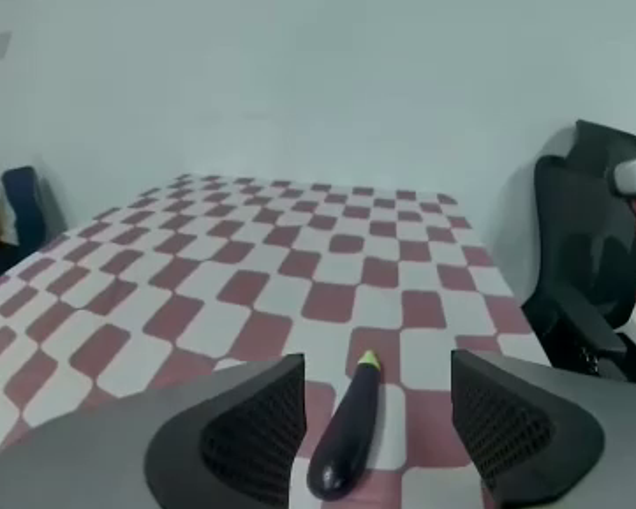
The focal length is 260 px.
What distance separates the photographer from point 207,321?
1.227 ft

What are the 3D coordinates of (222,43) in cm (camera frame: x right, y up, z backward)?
(-35.2, 68.0, -72.9)

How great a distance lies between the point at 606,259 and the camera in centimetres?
54.3

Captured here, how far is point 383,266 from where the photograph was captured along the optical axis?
18.75 inches

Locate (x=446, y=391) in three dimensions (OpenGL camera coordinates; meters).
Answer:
(0.136, -0.159, -0.261)

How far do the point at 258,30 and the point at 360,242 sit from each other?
75.0 cm

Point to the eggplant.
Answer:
(349, 427)

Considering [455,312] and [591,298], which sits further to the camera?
[591,298]

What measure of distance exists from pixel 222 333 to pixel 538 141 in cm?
99.4

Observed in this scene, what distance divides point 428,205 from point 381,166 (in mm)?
209

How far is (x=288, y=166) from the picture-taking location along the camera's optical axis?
90.2cm

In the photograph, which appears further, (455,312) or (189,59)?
(189,59)

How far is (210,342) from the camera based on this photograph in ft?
1.121

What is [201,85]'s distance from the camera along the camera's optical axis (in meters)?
0.822

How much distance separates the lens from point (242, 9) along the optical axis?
658 millimetres

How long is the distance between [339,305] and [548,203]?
2.370ft

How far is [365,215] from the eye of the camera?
2.191 ft

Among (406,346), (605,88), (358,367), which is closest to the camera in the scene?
(358,367)
